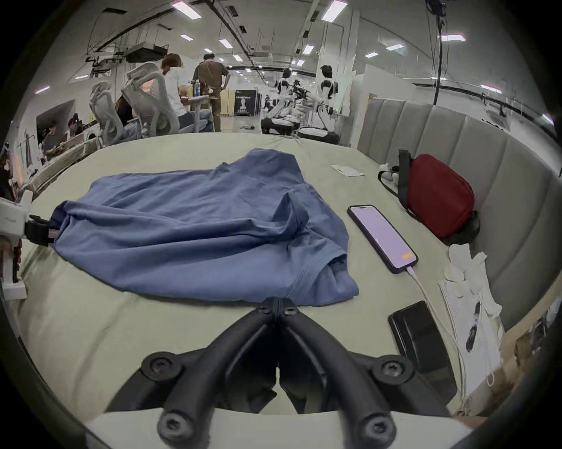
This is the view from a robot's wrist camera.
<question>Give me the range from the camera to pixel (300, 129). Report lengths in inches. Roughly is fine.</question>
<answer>approx. 101 inches</answer>
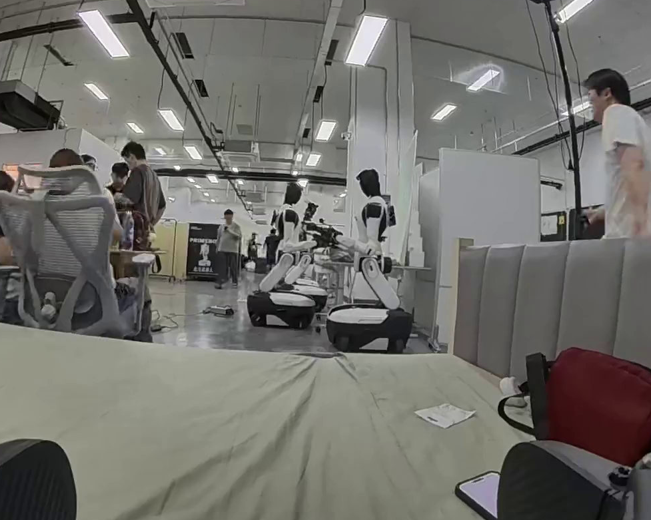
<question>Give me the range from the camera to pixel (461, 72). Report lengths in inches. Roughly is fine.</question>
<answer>approx. 250 inches</answer>
